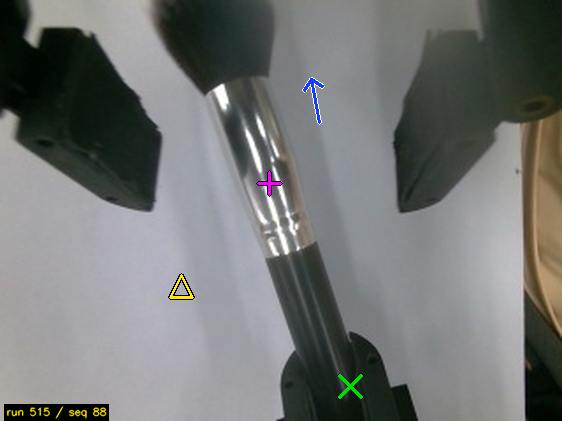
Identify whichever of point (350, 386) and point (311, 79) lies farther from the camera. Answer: point (311, 79)
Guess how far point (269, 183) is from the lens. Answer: approx. 10.6 cm
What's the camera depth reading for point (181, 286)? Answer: approx. 17.8 cm
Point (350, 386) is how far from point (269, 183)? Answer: approx. 6.8 cm
